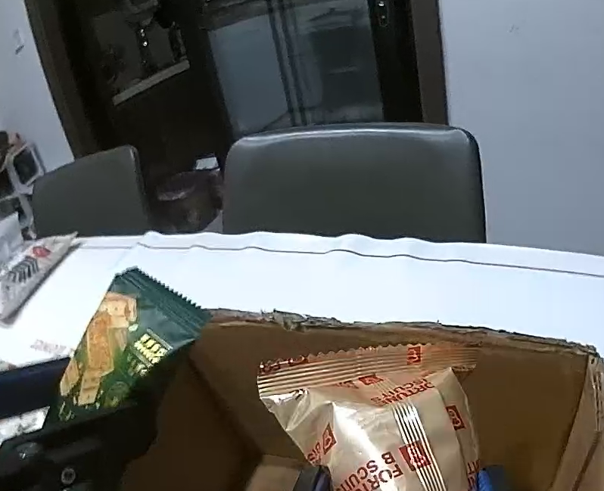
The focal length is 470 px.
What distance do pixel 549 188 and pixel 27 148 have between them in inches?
85.98

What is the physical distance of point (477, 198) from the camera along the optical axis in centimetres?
53.0

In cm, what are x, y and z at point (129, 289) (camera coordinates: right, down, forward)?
(-6.1, 1.3, 15.6)

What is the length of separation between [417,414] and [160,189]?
2.456m

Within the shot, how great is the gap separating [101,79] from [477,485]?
7.369 ft

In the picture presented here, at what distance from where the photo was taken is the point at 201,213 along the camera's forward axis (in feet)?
7.943

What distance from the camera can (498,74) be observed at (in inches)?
42.11

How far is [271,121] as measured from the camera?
5.222ft

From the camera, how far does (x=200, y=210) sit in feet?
7.913

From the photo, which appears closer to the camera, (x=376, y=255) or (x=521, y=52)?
(x=376, y=255)

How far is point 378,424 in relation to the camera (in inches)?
4.01

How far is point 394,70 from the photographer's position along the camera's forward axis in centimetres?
127.6

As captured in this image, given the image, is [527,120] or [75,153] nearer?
[527,120]

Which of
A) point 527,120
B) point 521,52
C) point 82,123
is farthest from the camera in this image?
point 82,123

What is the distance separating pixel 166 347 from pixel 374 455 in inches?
2.84

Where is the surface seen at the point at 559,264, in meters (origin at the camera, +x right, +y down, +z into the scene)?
(0.270, 0.011, 0.442)

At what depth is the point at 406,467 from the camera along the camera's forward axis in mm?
94

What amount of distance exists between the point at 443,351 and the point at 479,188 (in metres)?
0.450

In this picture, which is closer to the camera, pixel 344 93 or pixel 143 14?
pixel 344 93

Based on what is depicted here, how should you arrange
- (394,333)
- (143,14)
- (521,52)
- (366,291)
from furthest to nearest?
(143,14)
(521,52)
(366,291)
(394,333)

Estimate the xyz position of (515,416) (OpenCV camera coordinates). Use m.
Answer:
(0.103, 0.081, 0.198)

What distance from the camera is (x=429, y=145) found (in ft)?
1.805

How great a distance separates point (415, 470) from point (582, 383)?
124mm
